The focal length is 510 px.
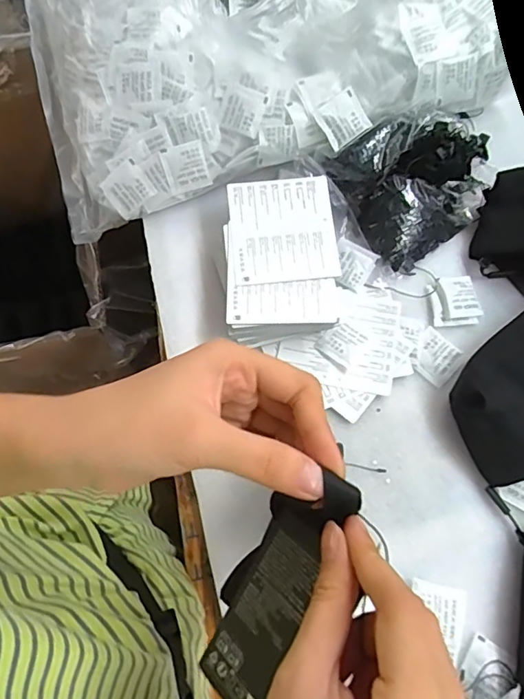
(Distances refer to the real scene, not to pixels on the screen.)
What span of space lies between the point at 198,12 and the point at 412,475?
1.560 feet

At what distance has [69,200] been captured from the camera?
50.0cm

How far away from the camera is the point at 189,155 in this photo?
18.49 inches

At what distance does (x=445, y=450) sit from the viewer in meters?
0.419

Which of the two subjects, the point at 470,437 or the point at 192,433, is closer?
the point at 192,433

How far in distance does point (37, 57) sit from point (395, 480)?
560 millimetres

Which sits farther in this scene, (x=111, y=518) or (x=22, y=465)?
(x=111, y=518)

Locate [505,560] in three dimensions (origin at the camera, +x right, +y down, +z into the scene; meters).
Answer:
(0.188, 0.163, 0.391)

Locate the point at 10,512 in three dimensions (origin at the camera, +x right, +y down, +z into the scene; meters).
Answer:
(-0.164, 0.107, 0.331)

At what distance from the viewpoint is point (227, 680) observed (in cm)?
23.2

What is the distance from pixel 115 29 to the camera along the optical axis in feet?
1.562

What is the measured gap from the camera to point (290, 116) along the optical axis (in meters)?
0.467

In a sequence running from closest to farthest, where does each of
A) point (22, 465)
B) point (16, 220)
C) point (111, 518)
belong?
point (22, 465), point (111, 518), point (16, 220)

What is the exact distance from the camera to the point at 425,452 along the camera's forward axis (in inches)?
16.49

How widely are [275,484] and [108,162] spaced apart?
0.389 meters

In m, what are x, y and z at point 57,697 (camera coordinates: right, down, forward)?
(-0.089, 0.151, 0.220)

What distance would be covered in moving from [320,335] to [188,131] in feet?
0.733

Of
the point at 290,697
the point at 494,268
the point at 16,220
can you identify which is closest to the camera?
the point at 290,697

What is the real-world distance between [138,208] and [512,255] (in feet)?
1.143

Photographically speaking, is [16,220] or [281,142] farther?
[16,220]

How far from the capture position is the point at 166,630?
1.055 feet

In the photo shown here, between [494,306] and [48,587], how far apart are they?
0.417m

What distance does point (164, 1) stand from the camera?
1.593ft
